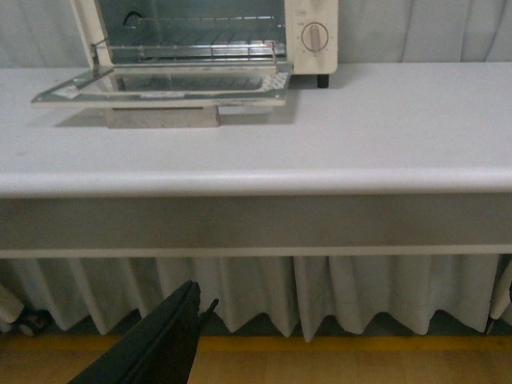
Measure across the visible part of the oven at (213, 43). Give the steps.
True span ≈ 36.6 cm
Edges: (84, 43), (336, 43)
Span in pixels = 336 - 84 = 252 px
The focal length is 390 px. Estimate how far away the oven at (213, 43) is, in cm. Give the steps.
Depth = focal length · true span / span in pixels = 390 · 36.6 / 252 = 56.6 cm
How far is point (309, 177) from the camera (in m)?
0.38
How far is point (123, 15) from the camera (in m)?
0.59
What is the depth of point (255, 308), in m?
0.96
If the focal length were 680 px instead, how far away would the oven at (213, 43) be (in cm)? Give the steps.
Depth = focal length · true span / span in pixels = 680 · 36.6 / 252 = 98.8 cm
